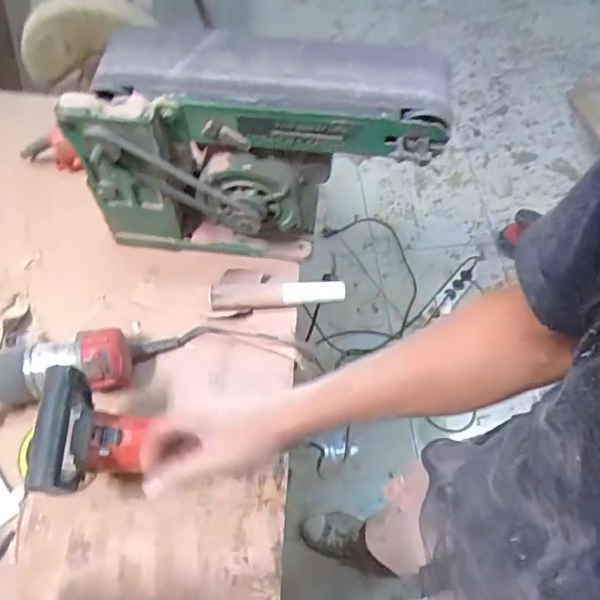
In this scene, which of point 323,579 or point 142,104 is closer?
point 142,104

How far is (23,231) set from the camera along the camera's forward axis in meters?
0.75

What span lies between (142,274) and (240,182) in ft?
0.74

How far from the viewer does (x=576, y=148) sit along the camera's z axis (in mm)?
1917

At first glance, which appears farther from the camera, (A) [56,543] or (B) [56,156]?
(B) [56,156]

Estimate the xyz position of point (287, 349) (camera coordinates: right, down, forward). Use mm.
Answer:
(-17, 68, 705)

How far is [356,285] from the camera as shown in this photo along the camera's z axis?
5.092 ft

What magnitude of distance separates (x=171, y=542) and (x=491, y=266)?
132.0cm

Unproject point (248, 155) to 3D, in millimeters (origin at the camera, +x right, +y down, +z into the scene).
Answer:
(-62, -173, 617)

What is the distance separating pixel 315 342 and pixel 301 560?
525mm

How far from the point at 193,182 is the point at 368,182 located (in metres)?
1.13

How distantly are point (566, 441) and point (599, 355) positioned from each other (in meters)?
0.05

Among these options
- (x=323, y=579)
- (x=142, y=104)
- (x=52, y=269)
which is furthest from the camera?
(x=323, y=579)

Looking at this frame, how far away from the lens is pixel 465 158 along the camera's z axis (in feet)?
6.06

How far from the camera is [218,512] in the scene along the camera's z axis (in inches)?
24.44

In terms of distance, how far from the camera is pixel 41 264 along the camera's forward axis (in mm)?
749

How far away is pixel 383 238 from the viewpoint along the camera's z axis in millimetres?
1627

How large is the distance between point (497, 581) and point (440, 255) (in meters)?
1.37

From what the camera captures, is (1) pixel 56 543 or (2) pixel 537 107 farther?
(2) pixel 537 107

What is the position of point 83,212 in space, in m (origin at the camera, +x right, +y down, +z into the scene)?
(-0.323, -0.130, 0.768)

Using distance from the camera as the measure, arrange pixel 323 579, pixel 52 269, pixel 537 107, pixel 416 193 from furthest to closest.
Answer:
1. pixel 537 107
2. pixel 416 193
3. pixel 323 579
4. pixel 52 269

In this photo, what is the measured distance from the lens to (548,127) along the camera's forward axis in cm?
194.9

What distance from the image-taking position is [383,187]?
5.504ft
